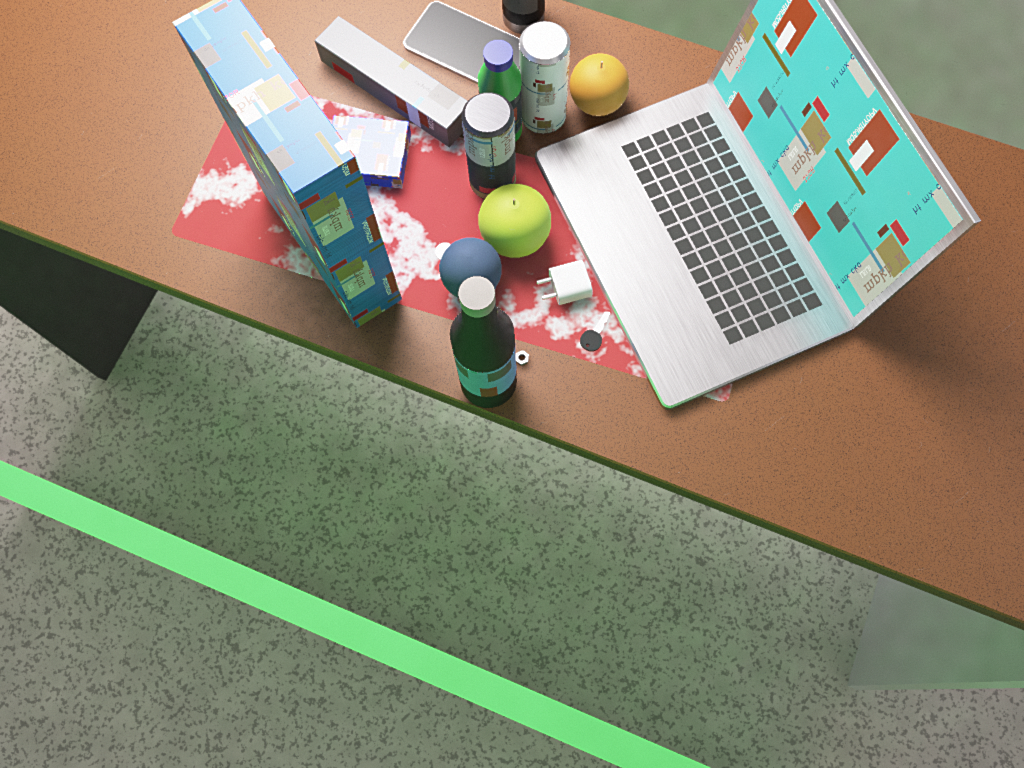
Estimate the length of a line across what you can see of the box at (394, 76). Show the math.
Actual size ≈ 5.3 cm
Endpoints: (379, 99), (405, 60)
Size in the image = √((405 - 379)² + (99 - 60)²) = 47 px
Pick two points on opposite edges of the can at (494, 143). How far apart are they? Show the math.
Actual size ≈ 5.1 cm
Endpoints: (465, 147), (514, 142)
Size in the image = √((514 - 465)² + (147 - 142)²) = 49 px
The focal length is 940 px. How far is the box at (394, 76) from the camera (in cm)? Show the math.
Distance from the camera = focal length · actual size / size in the image = 940 · 5.3 / 47 = 106.0 cm
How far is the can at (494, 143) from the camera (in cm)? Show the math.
Distance from the camera = focal length · actual size / size in the image = 940 · 5.1 / 49 = 97.8 cm
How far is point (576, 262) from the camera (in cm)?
101.8
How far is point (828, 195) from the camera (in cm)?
96.9
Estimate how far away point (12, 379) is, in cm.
192.6
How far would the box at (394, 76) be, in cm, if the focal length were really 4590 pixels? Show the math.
Distance from the camera = focal length · actual size / size in the image = 4590 · 5.3 / 47 = 517.6 cm
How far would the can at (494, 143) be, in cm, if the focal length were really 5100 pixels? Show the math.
Distance from the camera = focal length · actual size / size in the image = 5100 · 5.1 / 49 = 530.8 cm
